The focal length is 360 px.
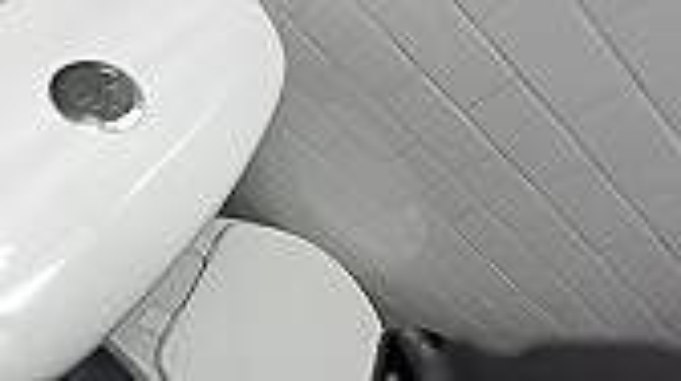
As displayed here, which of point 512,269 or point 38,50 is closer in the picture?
point 38,50

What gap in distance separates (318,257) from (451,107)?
1.354ft

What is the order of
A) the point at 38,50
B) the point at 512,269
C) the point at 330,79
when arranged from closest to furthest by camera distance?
1. the point at 38,50
2. the point at 330,79
3. the point at 512,269

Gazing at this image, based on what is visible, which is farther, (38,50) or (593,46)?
(593,46)

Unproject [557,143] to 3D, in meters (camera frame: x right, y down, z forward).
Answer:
(0.276, -0.071, 0.451)

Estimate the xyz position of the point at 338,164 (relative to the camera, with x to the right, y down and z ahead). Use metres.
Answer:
(0.005, -0.062, 0.613)

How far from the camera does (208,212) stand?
29.7 centimetres

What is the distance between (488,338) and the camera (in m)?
0.844

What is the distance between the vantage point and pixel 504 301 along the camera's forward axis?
72.3cm

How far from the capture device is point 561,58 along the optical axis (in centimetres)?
38.5

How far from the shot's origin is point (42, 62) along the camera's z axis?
26.0 cm

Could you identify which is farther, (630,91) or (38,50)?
(630,91)

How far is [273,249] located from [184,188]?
42.5cm

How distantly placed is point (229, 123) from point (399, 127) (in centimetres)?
26.8

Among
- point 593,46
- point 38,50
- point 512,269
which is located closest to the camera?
point 38,50

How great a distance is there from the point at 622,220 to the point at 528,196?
4.82 inches

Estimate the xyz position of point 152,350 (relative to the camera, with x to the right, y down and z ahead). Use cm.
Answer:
(-28.0, 22.8, 55.1)

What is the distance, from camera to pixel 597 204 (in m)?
0.491

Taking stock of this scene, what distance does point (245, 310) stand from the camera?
0.629 meters

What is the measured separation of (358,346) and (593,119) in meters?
0.567

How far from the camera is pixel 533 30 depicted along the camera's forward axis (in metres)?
0.377

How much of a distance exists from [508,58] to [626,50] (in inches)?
4.20

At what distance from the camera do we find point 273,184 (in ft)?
2.357
